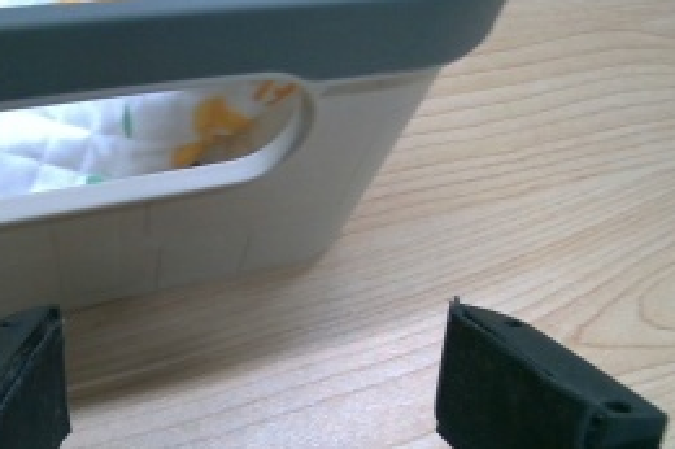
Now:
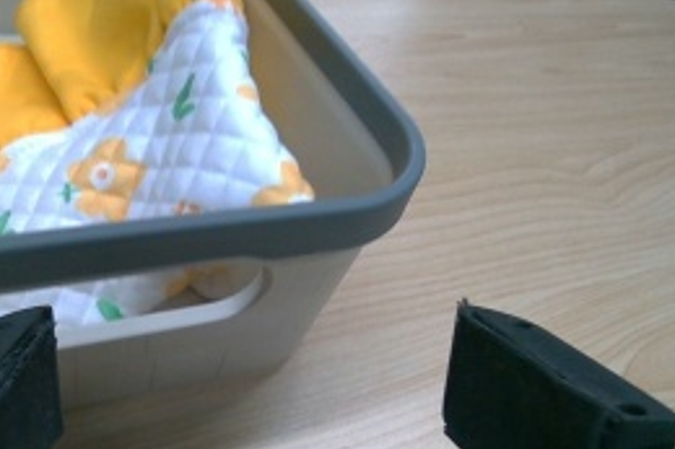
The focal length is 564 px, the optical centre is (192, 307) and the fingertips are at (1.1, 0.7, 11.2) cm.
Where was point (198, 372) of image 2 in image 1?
[216, 265]
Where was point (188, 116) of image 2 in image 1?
out of view
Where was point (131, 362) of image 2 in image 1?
[128, 246]
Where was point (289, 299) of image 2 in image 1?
[332, 159]
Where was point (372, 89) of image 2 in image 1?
out of view
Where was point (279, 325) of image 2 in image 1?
[316, 203]
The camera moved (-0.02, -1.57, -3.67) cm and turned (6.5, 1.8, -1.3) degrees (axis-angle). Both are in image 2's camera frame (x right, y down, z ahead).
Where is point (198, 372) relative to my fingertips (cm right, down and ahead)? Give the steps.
Same point in image 1: (216, 265)
Lens distortion: small
Without the rotation = (216, 265) rotated by (-6.5, -1.8, 1.3) degrees = (198, 329)
Shift in y = 329 − 372 = -43 px
Pixels from centre = 329 − 307 = 22 px
Depth = (focal length × move down − pixels from centre × move ahead) ÷ shift = (564 × (-1.57) − 22 × (-3.67)) ÷ (-43) = (-885.48 − (-80.74)) ÷ (-43) = -804.74 ÷ (-43) = 18.7 cm
Right of the camera = (x − centre x) × depth ÷ focal length = (198 − 192) × 18.7 ÷ 564 = 0.2 cm
Down from the camera = (y − centre y) × depth ÷ focal length = (372 − 307) × 18.7 ÷ 564 = 2.2 cm
Offset = (right, down, depth) − fingertips = (0.2, 2.2, 18.7) − (1.1, 0.7, 11.2) = (-0.9, 1.5, 7.5) cm
Between the fingers? no
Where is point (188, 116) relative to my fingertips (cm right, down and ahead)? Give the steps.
Same point in image 1: out of view, so can't triangulate
Depth ≈ 17.4 cm
Right of the camera = (x − centre x) × depth ÷ focal length = (188 − 192) × 17.4 ÷ 564 = -0.1 cm
Down from the camera = (y − centre y) × depth ÷ focal length = (116 − 307) × 17.4 ÷ 564 = -5.9 cm
Offset = (right, down, depth) − fingertips = (-0.1, -5.9, 17.4) − (1.1, 0.7, 11.2) = (-1.2, -6.6, 6.2) cm
Between the fingers? no
